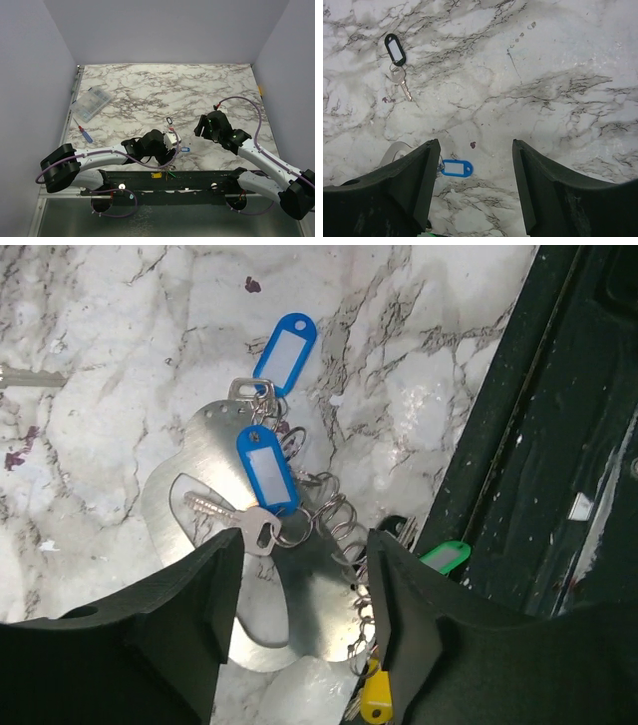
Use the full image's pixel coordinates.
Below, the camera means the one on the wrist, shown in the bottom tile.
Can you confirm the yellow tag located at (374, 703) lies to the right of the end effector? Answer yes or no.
Yes
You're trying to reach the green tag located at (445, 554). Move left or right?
Right
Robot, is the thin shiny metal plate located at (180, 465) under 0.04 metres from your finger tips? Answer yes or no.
No
